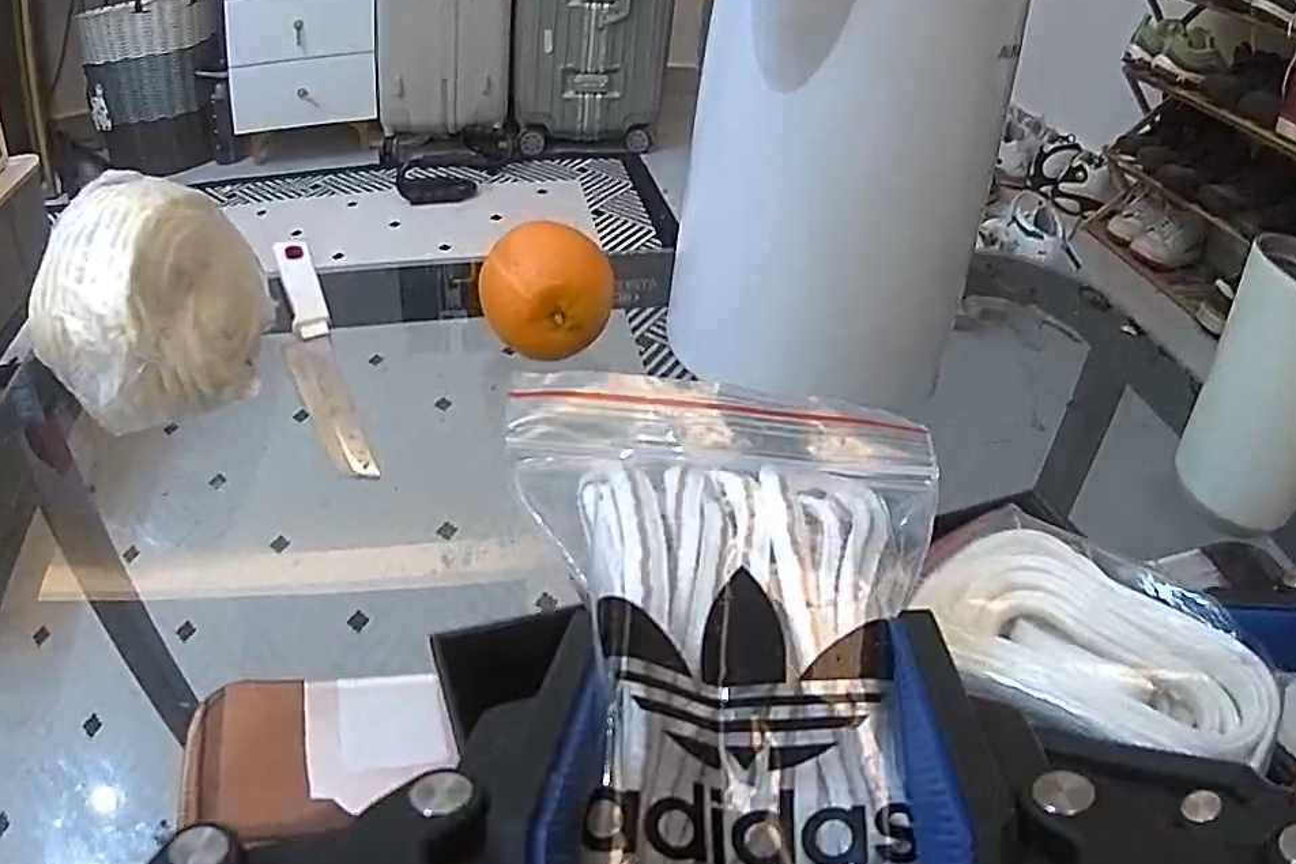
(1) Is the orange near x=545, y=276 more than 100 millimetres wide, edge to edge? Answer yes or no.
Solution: No.
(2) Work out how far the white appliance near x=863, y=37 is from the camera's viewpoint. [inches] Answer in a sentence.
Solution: The camera sees the white appliance near x=863, y=37 at a depth of 11.3 inches.
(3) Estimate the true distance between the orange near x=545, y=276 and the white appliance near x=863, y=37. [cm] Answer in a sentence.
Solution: The orange near x=545, y=276 and the white appliance near x=863, y=37 are 17.0 centimetres apart.
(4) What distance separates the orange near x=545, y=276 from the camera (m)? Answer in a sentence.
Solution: The orange near x=545, y=276 appears at a camera distance of 0.357 metres.
